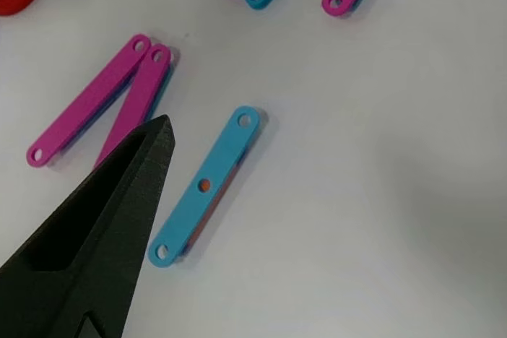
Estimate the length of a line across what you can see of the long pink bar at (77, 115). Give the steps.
True span ≈ 12.9 cm
Opposite edges: (31, 165), (149, 38)
Span in pixels = √((149 - 31)² + (165 - 38)²) = 173 px
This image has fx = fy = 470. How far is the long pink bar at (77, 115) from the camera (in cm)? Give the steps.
Depth = focal length × true span / span in pixels = 470 × 12.9 / 173 = 35.0 cm
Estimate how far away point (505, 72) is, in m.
0.287
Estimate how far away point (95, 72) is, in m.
0.368
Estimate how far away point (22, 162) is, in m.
0.365
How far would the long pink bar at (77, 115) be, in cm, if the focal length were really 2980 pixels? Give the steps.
Depth = focal length × true span / span in pixels = 2980 × 12.9 / 173 = 222.2 cm
